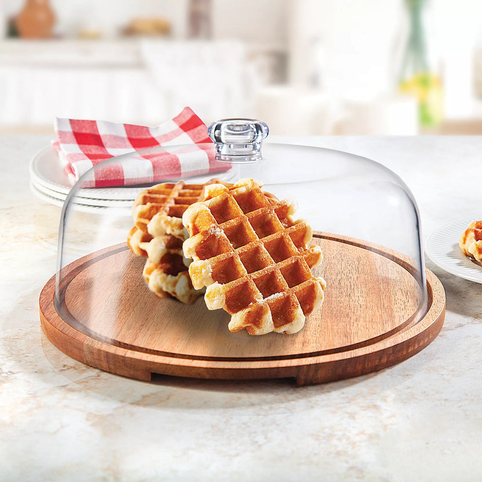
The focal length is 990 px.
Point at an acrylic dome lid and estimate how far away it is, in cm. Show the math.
Position in the image: (322, 197)
Endpoints: (57, 267), (419, 243)
Size in pixels = sqrt((419 - 57)**2 + (267 - 243)**2) = 363 px
True size ~ 29.7 cm
Depth = focal length * true size / size in pixels = 990 * 29.7 / 363 = 81.0 cm
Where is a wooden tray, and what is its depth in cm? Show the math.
Position in the image: (205, 341)
Endpoints: (43, 323), (443, 317)
Size in pixels = sqrt((443 - 43)**2 + (323 - 317)**2) = 400 px
True size ~ 29.6 cm
Depth = focal length * true size / size in pixels = 990 * 29.6 / 400 = 73.3 cm
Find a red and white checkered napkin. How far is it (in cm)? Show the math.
Position in the image: (137, 142)
Endpoints: (56, 149), (229, 164)
Size in pixels = sqrt((229 - 56)**2 + (164 - 149)**2) = 174 px
True size ~ 18.4 cm
Depth = focal length * true size / size in pixels = 990 * 18.4 / 174 = 104.7 cm
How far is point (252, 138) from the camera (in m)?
0.797
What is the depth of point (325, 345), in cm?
69.9
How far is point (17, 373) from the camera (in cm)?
70.5
